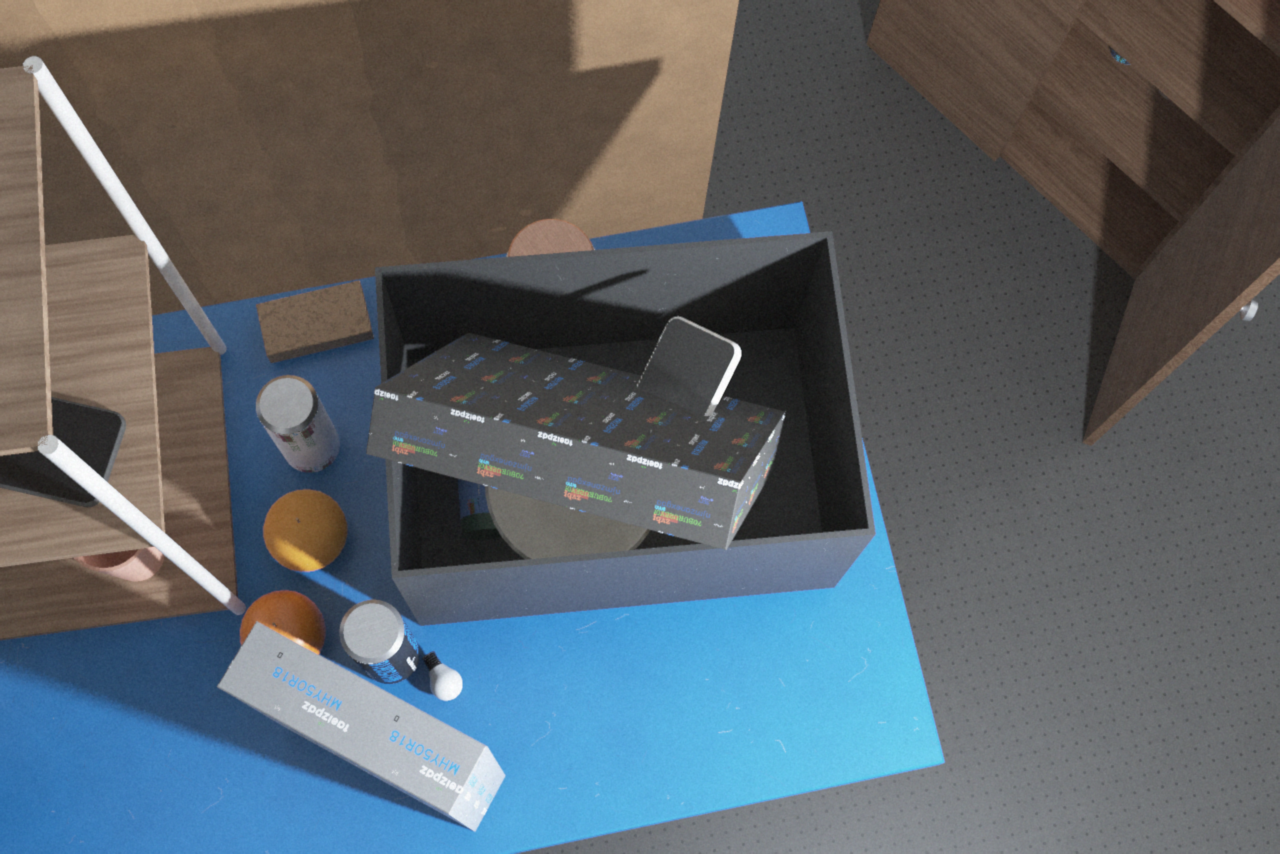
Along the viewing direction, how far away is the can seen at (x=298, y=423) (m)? 1.35 metres
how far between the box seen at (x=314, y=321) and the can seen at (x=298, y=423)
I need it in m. 0.17 metres
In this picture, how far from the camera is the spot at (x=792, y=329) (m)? 1.53 metres
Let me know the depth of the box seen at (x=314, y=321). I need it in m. 1.50 metres
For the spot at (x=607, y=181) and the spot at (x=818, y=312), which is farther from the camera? the spot at (x=607, y=181)
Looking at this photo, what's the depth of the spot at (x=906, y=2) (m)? 2.39 metres
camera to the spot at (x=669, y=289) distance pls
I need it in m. 1.40 metres
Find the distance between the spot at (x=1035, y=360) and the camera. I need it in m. 2.42 metres
